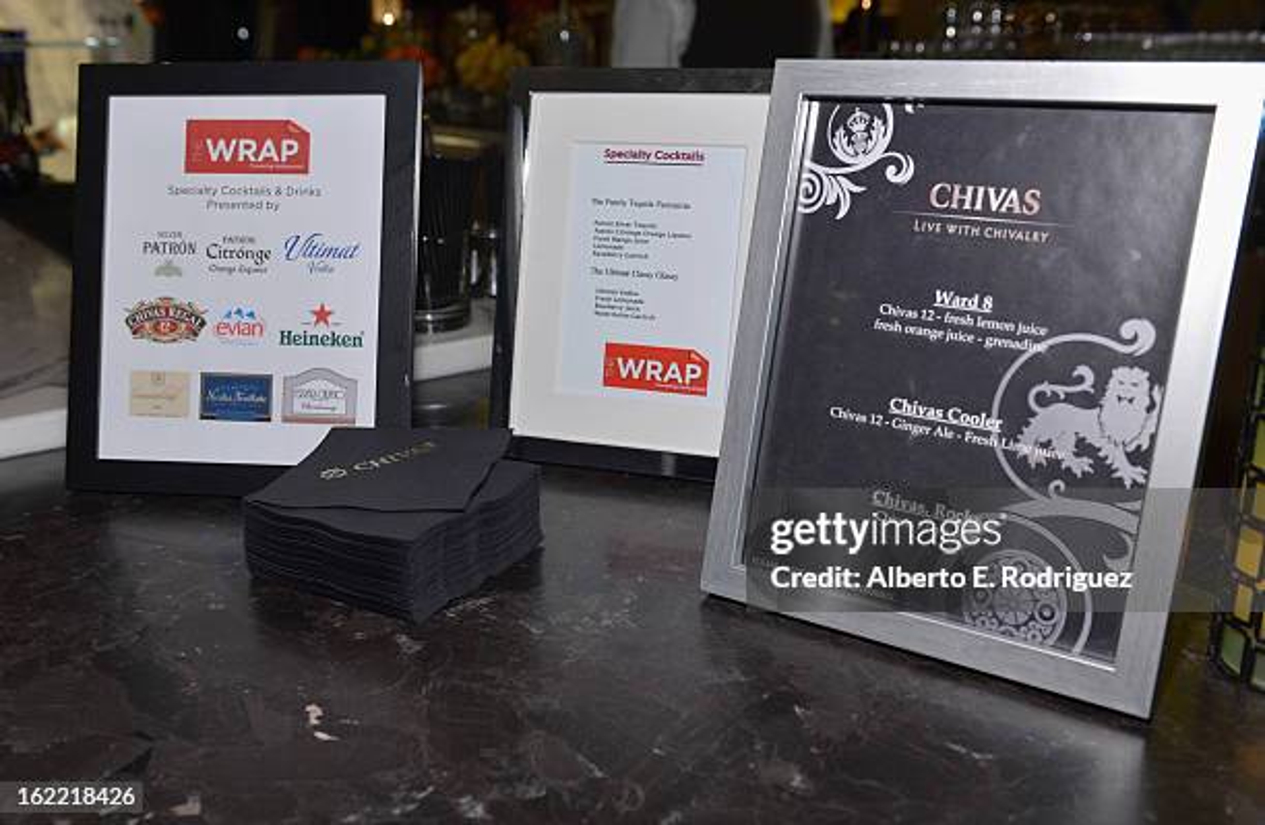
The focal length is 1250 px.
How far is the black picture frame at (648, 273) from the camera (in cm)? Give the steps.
Edge pixels: (643, 70), (594, 468)
Physical size: about 35.8 cm
Apparent size = sqrt((643 - 594)^2 + (468 - 70)^2) = 401 px
Depth = focal length * physical size / apparent size = 1250 * 35.8 / 401 = 111.6 cm
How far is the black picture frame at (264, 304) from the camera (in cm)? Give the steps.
Edge pixels: (243, 61), (243, 495)
Physical size: about 35.7 cm
Apparent size = 495 - 61 = 434 px
Depth = focal length * physical size / apparent size = 1250 * 35.7 / 434 = 102.8 cm
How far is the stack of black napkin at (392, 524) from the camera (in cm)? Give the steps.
Edge pixels: (243, 524), (541, 524)
Physical size: about 20.1 cm
Apparent size = 541 - 243 = 298 px
Depth = focal length * physical size / apparent size = 1250 * 20.1 / 298 = 84.3 cm
